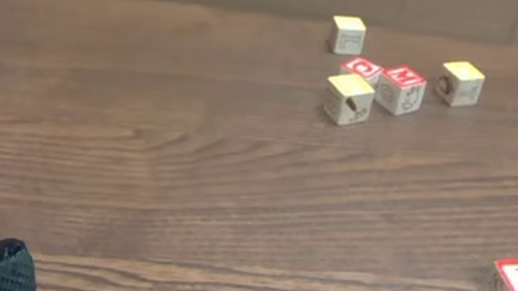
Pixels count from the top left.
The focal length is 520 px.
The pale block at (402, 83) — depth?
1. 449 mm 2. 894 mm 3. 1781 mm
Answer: 1.
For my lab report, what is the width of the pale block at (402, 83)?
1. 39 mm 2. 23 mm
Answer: 1.
